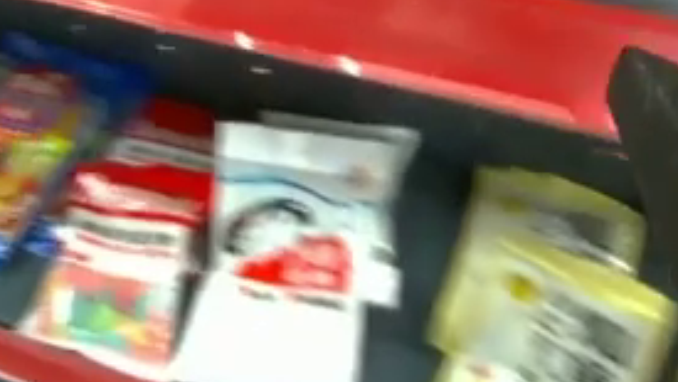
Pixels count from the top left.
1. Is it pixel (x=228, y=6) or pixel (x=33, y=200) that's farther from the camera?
Pixel (x=33, y=200)
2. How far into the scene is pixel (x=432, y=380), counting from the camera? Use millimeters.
646 mm
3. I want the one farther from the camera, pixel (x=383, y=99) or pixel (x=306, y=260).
Pixel (x=383, y=99)
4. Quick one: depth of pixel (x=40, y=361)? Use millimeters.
631 mm
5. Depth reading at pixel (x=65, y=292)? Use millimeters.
640 mm
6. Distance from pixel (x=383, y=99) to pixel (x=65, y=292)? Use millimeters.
328 mm
